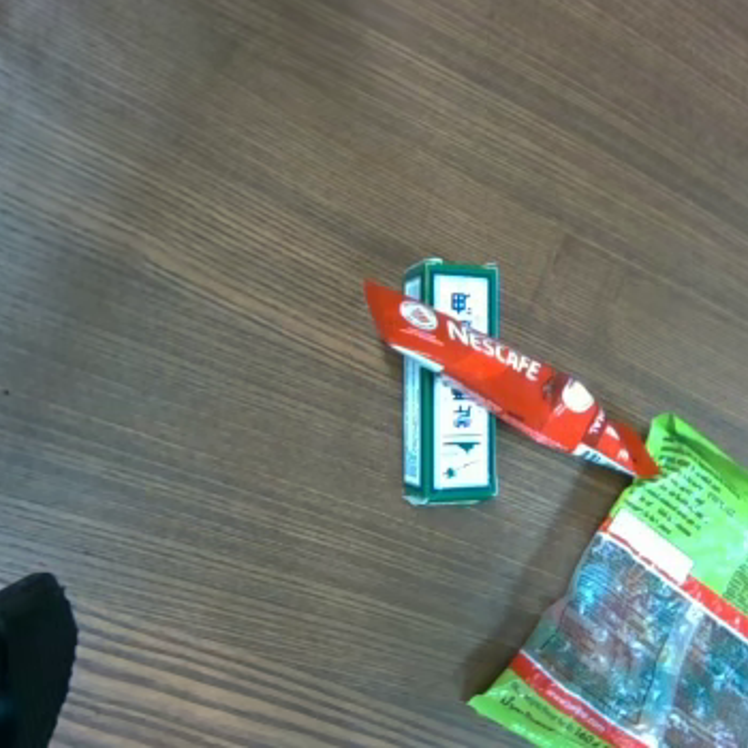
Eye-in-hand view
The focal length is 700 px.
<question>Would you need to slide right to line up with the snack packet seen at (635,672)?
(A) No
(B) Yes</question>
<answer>(B) Yes</answer>
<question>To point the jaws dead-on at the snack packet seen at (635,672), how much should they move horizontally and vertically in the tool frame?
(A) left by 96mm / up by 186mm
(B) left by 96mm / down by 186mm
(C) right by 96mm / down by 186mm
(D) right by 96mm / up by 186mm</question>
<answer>(C) right by 96mm / down by 186mm</answer>
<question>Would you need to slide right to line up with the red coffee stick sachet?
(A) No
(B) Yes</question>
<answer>(B) Yes</answer>
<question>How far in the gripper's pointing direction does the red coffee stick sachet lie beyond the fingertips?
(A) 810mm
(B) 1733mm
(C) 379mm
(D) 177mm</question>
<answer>(D) 177mm</answer>
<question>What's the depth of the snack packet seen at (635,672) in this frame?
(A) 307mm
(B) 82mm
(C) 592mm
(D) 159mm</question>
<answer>(A) 307mm</answer>
